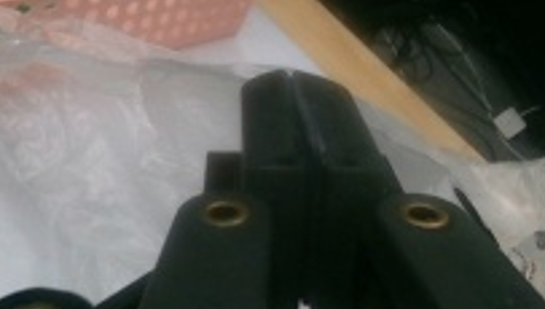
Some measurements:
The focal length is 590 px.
Please compare the point at (307, 154) and the point at (395, 95) and say which is nearer to the camera. -> The nearer one is the point at (307, 154).
Which sits further from the lens, the point at (232, 173) or the point at (218, 240)? -> That would be the point at (232, 173).
Which one is farther, camera-wise: the point at (342, 229) or the point at (4, 200)? -> The more distant is the point at (4, 200).
How far are the point at (307, 154) and the point at (342, 229) from each other in m? -> About 0.012 m apart.
In this picture, how far from the camera is the point at (535, 38) in m? -> Estimated at 1.755 m.
What distance separates the point at (535, 38) from the point at (4, 200) in m? -> They're about 1.758 m apart.
